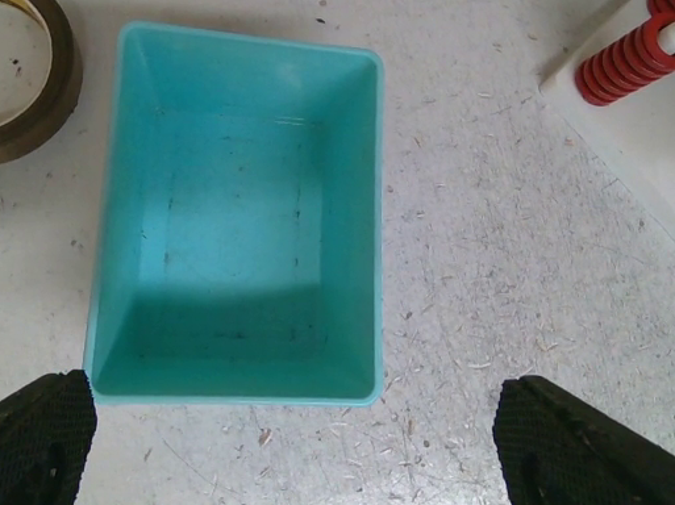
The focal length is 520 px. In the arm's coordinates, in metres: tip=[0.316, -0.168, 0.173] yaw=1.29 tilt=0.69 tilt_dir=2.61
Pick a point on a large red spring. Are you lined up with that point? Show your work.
Large red spring: pixel (634, 61)
Spot straight below the gripper: (241, 365)
Offset right in the image ≈ 0.202 m
Offset up in the image ≈ 0.152 m
Image right, in the arm's axes = (cos(yaw), sin(yaw)) = (cos(1.29), sin(1.29)) = (0.277, 0.961)
Image up, in the arm's axes = (-sin(yaw), cos(yaw)) = (-0.961, 0.277)
Move = offset right * image right + offset up * image up = 0.202 * (0.277, 0.961) + 0.152 * (-0.961, 0.277) = (-0.090, 0.236) m
New position = tip + move = (0.316, -0.168) + (-0.090, 0.236) = (0.226, 0.068) m
Distance to move = sqrt((-0.090)^2 + 0.236^2) = 0.253 m
Lined up (within 0.02 m)? 0.253 >= 0.02, so no
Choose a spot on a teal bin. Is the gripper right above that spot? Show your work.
Teal bin: pixel (237, 291)
Spot straight below the gripper: (241, 365)
Offset right in the image ≈ -0.001 m
Offset up in the image ≈ 0.035 m
Image right, in the arm's axes = (cos(yaw), sin(yaw)) = (cos(1.29), sin(1.29)) = (0.277, 0.961)
Image up, in the arm's axes = (-sin(yaw), cos(yaw)) = (-0.961, 0.277)
Move = offset right * image right + offset up * image up = -0.001 * (0.277, 0.961) + 0.035 * (-0.961, 0.277) = (-0.034, 0.009) m
New position = tip + move = (0.316, -0.168) + (-0.034, 0.009) = (0.282, -0.159) m
Distance to move = sqrt((-0.034)^2 + 0.009^2) = 0.035 m
Lined up (within 0.02 m)? 0.035 >= 0.02, so no
